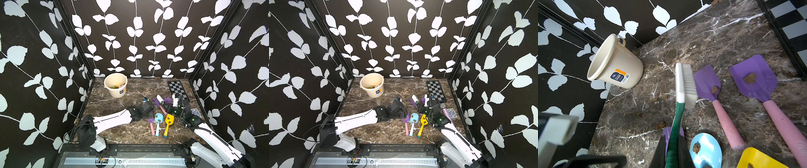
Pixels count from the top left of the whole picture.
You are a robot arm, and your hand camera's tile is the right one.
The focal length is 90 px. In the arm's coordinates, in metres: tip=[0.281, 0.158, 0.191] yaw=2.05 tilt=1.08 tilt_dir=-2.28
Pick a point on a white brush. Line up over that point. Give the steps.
White brush: at (685, 84)
Where the gripper would land: (671, 140)
Gap right in the image: about 0.009 m
Gap up in the image: about 0.067 m
Image right, in the arm's axes = (cos(yaw), sin(yaw)) = (cos(2.05), sin(2.05)) = (-0.461, 0.887)
Image up, in the arm's axes = (-sin(yaw), cos(yaw)) = (-0.887, -0.461)
Move = gap right * image right + gap up * image up = 0.009 * (-0.461, 0.887) + 0.067 * (-0.887, -0.461) = (-0.064, -0.023) m
Target = tip + move = (0.281, 0.158) + (-0.064, -0.023) = (0.217, 0.135) m
Distance to move = sqrt((-0.064)^2 + (-0.023)^2) = 0.068 m
Lined up before the move (within 0.02 m)? 0.068 >= 0.02, so no
